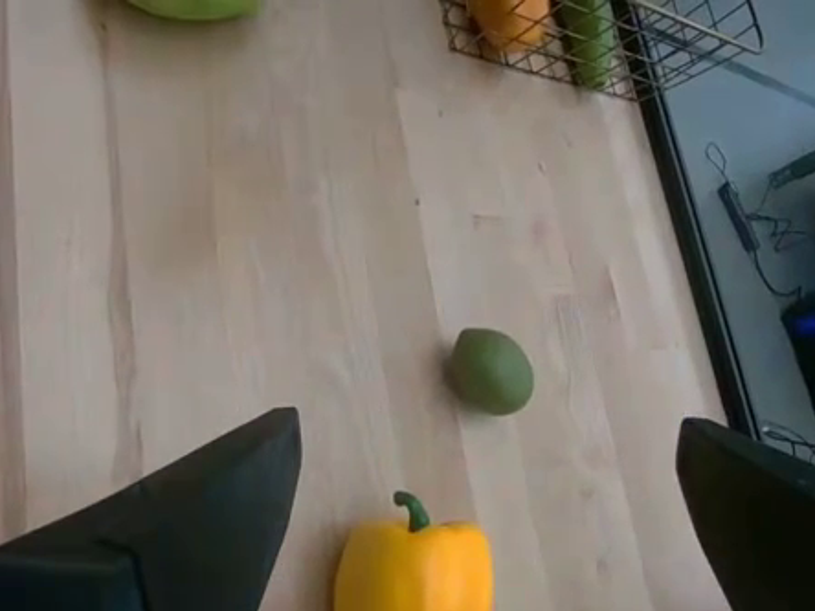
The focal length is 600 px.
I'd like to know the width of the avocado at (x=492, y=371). approximately 58 millimetres
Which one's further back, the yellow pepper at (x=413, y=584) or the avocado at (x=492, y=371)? the avocado
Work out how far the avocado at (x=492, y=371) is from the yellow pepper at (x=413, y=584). approximately 140 millimetres
